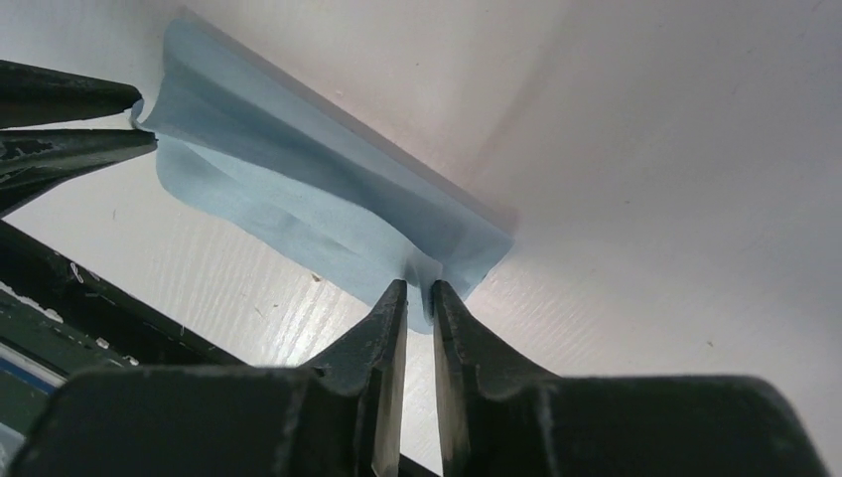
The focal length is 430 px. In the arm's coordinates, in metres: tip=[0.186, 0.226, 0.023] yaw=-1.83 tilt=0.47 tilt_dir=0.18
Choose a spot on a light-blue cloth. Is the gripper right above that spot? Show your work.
Light-blue cloth: at (264, 163)
Spot straight below the gripper: (425, 272)
Offset right in the image ≈ -0.058 m
Offset up in the image ≈ 0.038 m
Image right, in the arm's axes = (cos(yaw), sin(yaw)) = (cos(-1.83), sin(-1.83)) = (-0.256, -0.967)
Image up, in the arm's axes = (-sin(yaw), cos(yaw)) = (0.967, -0.256)
Move = offset right × image right + offset up × image up = -0.058 × (-0.256, -0.967) + 0.038 × (0.967, -0.256) = (0.052, 0.046) m
Goal = tip + move = (0.186, 0.226) + (0.052, 0.046) = (0.238, 0.272) m
Distance to move = √(0.052² + 0.046²) = 0.069 m
Lined up (within 0.02 m)? 0.069 ≥ 0.02, so no
